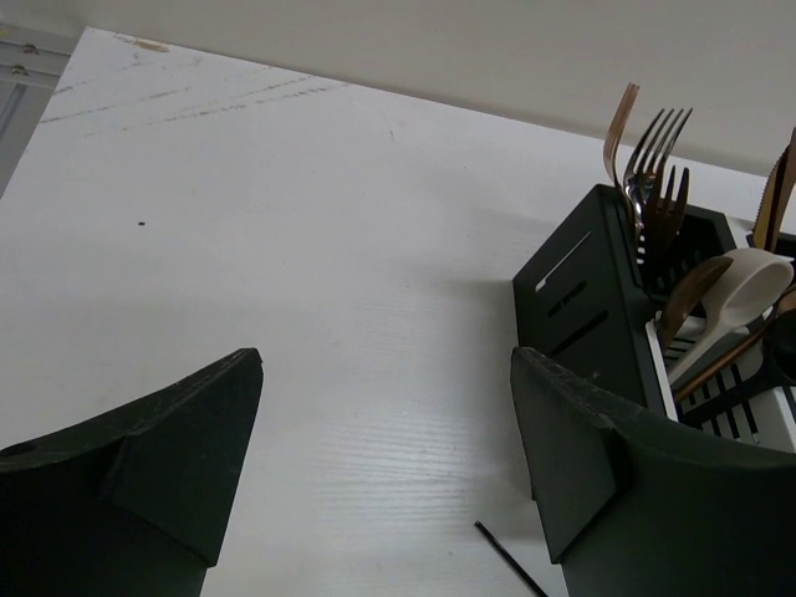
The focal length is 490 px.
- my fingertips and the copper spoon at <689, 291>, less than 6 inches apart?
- no
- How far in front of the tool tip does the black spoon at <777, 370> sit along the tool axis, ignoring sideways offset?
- Approximately 62 millimeters.
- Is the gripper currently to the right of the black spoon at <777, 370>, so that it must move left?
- no
